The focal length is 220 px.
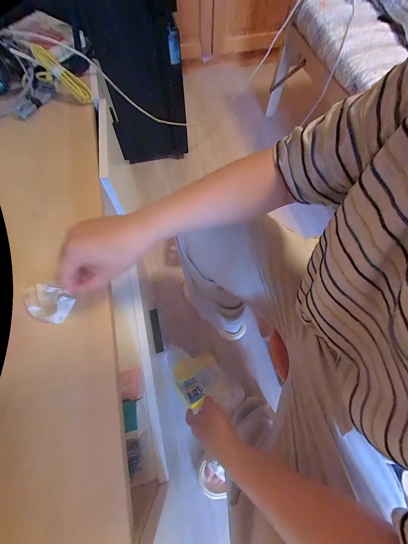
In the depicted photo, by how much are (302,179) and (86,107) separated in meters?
0.575

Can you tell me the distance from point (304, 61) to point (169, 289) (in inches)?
39.59

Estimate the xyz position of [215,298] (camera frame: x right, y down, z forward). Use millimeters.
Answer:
(30, 70, 589)

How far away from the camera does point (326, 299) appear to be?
0.309 meters

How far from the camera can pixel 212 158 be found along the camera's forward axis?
1175mm

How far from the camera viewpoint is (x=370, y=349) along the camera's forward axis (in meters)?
0.284

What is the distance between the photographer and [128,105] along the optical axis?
0.708 m

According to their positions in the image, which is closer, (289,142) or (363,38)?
(289,142)

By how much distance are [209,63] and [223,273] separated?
51.64 inches

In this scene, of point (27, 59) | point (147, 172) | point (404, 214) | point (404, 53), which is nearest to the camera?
point (404, 214)

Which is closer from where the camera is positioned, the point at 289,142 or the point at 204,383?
the point at 289,142

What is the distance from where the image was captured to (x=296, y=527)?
0.244 meters

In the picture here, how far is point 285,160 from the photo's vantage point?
0.958 ft

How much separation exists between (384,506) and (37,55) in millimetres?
1008

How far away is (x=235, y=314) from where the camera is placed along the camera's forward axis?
25.68 inches

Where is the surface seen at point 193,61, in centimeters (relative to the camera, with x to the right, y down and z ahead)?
(-4.9, -101.6, 107.8)

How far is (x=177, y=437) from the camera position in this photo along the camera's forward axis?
2.460 ft

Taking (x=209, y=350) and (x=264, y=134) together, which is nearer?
(x=209, y=350)

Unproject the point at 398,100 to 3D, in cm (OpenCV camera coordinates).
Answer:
(17.4, -15.3, 19.9)

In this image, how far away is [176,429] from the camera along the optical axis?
763 mm

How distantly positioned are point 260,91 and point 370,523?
138.2 centimetres

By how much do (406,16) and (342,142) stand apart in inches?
34.64

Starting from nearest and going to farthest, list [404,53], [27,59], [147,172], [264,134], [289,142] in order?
[289,142], [27,59], [404,53], [147,172], [264,134]
